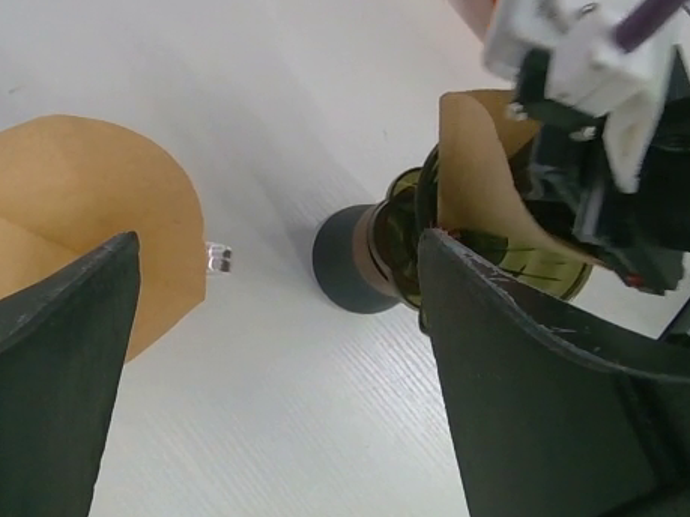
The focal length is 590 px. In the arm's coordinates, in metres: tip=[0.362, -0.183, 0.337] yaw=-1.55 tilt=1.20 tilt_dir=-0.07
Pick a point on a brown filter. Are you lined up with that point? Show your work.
Brown filter: pixel (36, 194)
Spot straight below the gripper: (188, 321)
Error right in the image: about -0.082 m
Error up in the image: about 0.042 m
Image right, in the arm's axes = (cos(yaw), sin(yaw)) = (cos(-1.55), sin(-1.55)) = (0.021, -1.000)
Image up, in the arm's axes = (-sin(yaw), cos(yaw)) = (1.000, 0.021)
Move = error right * image right + error up * image up = -0.082 * (0.021, -1.000) + 0.042 * (1.000, 0.021) = (0.040, 0.083) m
New position = tip + move = (0.362, -0.183) + (0.040, 0.083) = (0.402, -0.100) m
Distance to move = sqrt(0.040^2 + 0.083^2) = 0.092 m
Lined up (within 0.02 m)? 0.092 >= 0.02, so no
